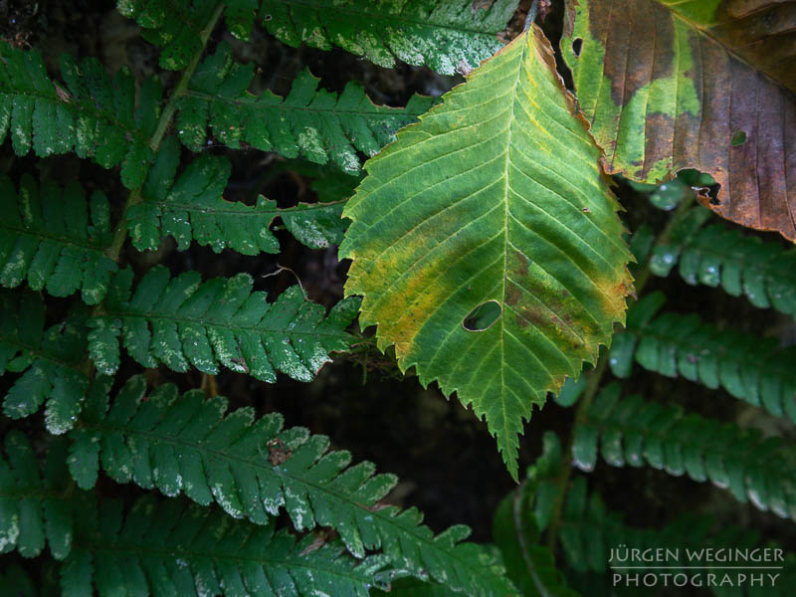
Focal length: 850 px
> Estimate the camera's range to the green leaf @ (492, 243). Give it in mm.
179mm
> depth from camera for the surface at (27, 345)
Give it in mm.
195mm
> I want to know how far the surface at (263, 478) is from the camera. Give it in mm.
197mm
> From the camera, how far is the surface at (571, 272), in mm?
180mm
